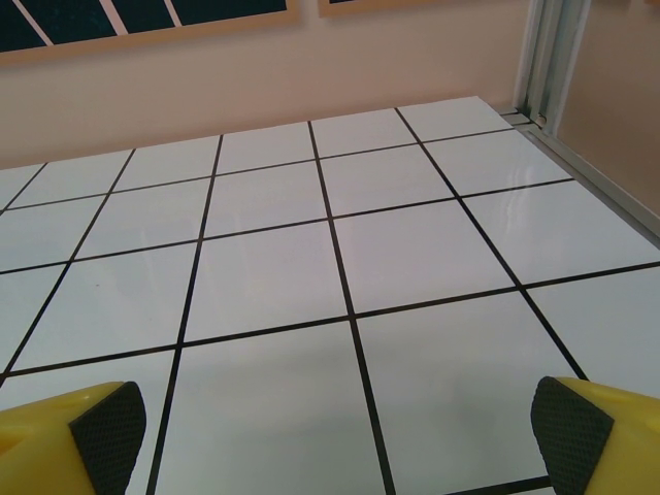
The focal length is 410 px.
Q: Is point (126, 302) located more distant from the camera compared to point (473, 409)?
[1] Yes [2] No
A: 1
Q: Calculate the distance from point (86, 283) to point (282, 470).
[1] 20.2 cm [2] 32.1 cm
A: 1
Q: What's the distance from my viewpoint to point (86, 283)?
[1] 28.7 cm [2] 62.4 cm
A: 1
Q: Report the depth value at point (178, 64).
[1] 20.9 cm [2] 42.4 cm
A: 2
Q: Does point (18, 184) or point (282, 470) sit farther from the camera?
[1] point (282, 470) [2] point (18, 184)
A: 2
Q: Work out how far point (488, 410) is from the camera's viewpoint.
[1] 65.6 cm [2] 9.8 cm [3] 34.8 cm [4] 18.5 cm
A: 4
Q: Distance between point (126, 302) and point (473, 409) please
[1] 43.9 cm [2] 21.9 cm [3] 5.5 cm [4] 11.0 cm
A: 2
